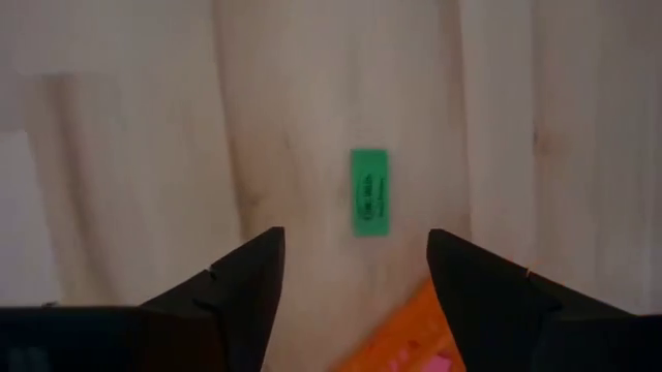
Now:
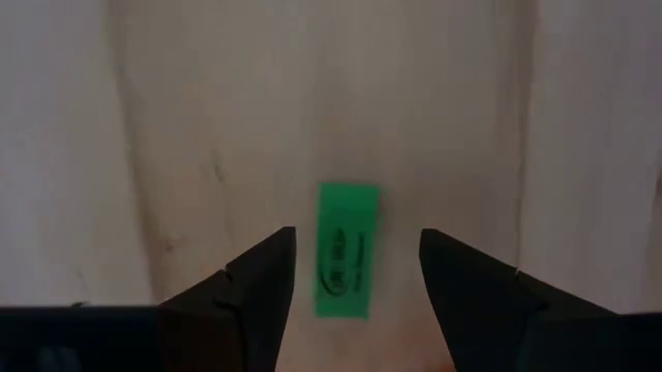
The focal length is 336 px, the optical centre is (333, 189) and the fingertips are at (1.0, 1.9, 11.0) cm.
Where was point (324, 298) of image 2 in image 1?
[358, 222]
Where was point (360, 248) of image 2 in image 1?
[381, 187]
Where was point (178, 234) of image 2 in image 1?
[262, 190]
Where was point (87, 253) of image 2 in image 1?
[193, 213]
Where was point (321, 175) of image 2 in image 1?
[350, 143]
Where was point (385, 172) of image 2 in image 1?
[389, 139]
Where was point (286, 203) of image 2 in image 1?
[331, 163]
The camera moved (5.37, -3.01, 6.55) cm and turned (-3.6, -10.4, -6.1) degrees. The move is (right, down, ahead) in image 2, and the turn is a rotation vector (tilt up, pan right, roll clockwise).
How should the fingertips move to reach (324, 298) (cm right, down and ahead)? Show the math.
In image 1: (358, 222)
Lens distortion: small
With the camera's turn undone = (358, 222) rotated by (3.6, 10.4, 6.1) degrees = (418, 207)
Shift in x = 418 - 324 = 94 px
Pixels from centre = 418 - 333 = 85 px
Depth = (focal length · move right - pixels from centre · move ahead) / shift = (336 · 5.37 - 85 · 6.55) / 94 = (1804.32 - 556.75) / 94 = 1247.57 / 94 = 13.3 cm
Right of the camera = (x - centre x) · depth / focal length = (324 - 333) · 13.3 / 336 = -0.4 cm
Down from the camera = (y - centre y) · depth / focal length = (298 - 189) · 13.3 / 336 = 4.3 cm
From the fingertips = (right, down, depth) - fingertips = (-0.4, 4.3, 13.3) - (1.0, 1.9, 11.0) = (-1.4, 2.4, 2.3) cm
Between the fingers? no
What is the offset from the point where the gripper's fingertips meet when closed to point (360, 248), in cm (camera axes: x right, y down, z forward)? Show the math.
In image 1: (381, 187)
Lens distortion: small
With the camera's turn undone = (381, 187) rotated by (3.6, 10.4, 6.1) degrees = (447, 174)
Shift in x = 447 - 360 = 87 px
Pixels from centre = 447 - 333 = 114 px
Depth = (focal length · move right - pixels from centre · move ahead) / shift = (336 · 5.37 - 114 · 6.55) / 87 = (1804.32 - 746.7) / 87 = 1057.62 / 87 = 12.2 cm
Right of the camera = (x - centre x) · depth / focal length = (360 - 333) · 12.2 / 336 = 1.0 cm
Down from the camera = (y - centre y) · depth / focal length = (248 - 189) · 12.2 / 336 = 2.1 cm
From the fingertips = (right, down, depth) - fingertips = (1.0, 2.1, 12.2) - (1.0, 1.9, 11.0) = (0.0, 0.2, 1.2) cm
Between the fingers? maybe
